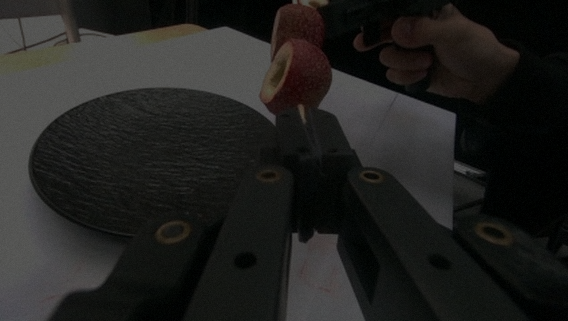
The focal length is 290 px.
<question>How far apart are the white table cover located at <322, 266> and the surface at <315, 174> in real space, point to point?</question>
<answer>~15.2 cm</answer>
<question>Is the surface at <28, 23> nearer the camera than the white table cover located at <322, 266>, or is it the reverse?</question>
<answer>the white table cover located at <322, 266></answer>
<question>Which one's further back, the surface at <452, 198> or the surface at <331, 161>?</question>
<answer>the surface at <452, 198></answer>
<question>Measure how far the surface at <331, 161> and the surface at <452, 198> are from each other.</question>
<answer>~29.1 cm</answer>
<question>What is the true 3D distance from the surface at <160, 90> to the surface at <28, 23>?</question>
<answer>~188.0 cm</answer>
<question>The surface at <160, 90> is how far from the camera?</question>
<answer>~32.7 cm</answer>
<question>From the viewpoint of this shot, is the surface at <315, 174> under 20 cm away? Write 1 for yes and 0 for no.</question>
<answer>1</answer>
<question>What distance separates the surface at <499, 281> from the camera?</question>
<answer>~5.3 cm</answer>
